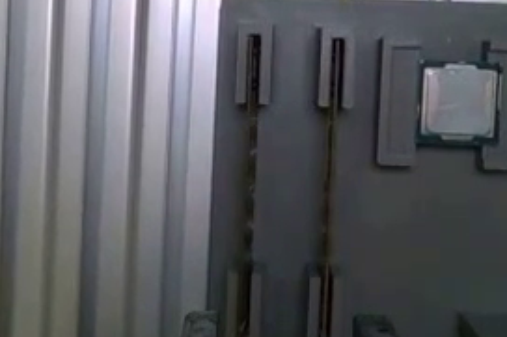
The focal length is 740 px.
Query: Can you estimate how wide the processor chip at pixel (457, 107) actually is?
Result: The real-world width of the processor chip at pixel (457, 107) is close to 0.034 meters.
